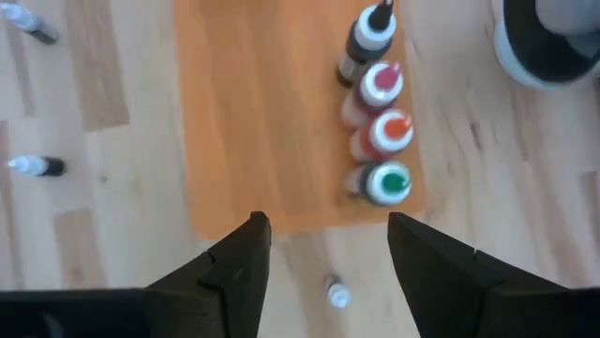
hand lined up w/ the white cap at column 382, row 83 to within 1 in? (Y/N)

N.

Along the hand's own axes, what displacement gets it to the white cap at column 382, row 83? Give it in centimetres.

right: 4.4, up: 3.9, forward: 11.7

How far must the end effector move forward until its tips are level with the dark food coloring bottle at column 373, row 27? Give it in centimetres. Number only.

13.7

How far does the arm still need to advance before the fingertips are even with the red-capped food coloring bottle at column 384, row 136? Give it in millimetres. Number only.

106

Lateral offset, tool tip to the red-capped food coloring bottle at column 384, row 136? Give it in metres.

right: 0.046

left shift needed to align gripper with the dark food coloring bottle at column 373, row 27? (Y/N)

N.

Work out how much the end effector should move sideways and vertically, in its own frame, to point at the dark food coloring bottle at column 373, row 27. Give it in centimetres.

right: 4.0, up: 7.5

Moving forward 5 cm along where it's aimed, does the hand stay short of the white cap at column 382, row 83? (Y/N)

Y.

